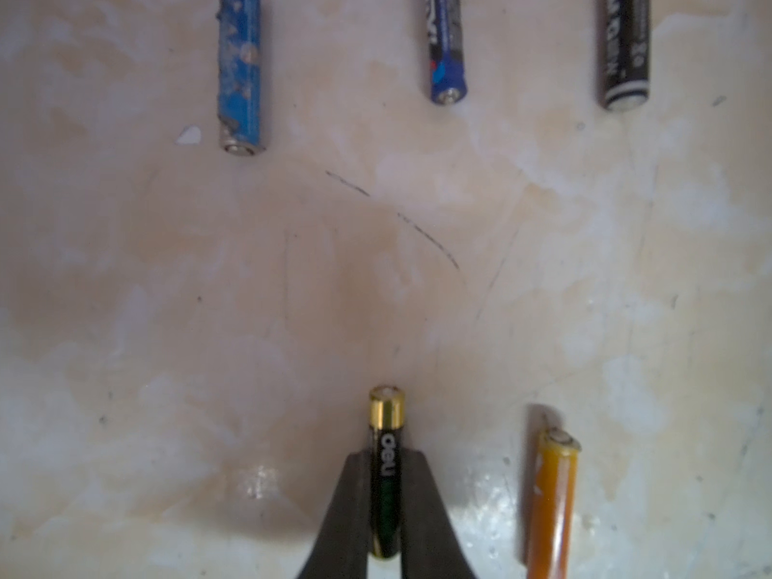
Operator: Which way should I jog the tool to line it up with the orange battery seen at (554, 501), left or right?
Robot: Right.
Operator: What three-part shift, in the hand's frame, reaches the black battery seen at (625, 50)? Round it.
Robot: Right: 7 cm, up: 10 cm, forward: 4 cm.
Operator: Please state the horizontal and vertical adjustment that aligns the gripper's axis with the dark-blue battery seen at (447, 61). Round it.
Robot: Right: 2 cm, up: 10 cm.
Operator: The blue battery seen at (241, 75) and the black-and-gold battery seen at (386, 417), which one is more close to the robot fingers?
Robot: The black-and-gold battery.
